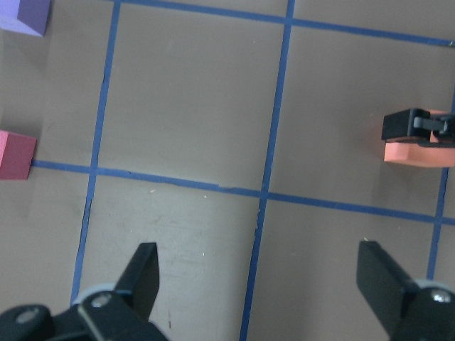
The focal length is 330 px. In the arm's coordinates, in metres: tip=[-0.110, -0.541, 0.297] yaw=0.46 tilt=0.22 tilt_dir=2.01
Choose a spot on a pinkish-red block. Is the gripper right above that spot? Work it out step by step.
Pinkish-red block: at (16, 147)
Going straight down, the gripper lands at: (246, 199)
Offset right in the picture ≈ -0.296 m
Offset up in the picture ≈ 0.074 m
Picture right, in the arm's axes = (cos(yaw), sin(yaw)) = (cos(0.46), sin(0.46)) = (0.896, 0.444)
Picture up, in the arm's axes = (-sin(yaw), cos(yaw)) = (-0.444, 0.896)
Move = offset right × picture right + offset up × picture up = -0.296 × (0.896, 0.444) + 0.074 × (-0.444, 0.896) = (-0.298, -0.065) m
Target = tip + move = (-0.110, -0.541) + (-0.298, -0.065) = (-0.408, -0.606) m
Distance to move = √((-0.298)² + (-0.065)²) = 0.305 m
Lined up (within 0.02 m)? 0.305 ≥ 0.02, so no
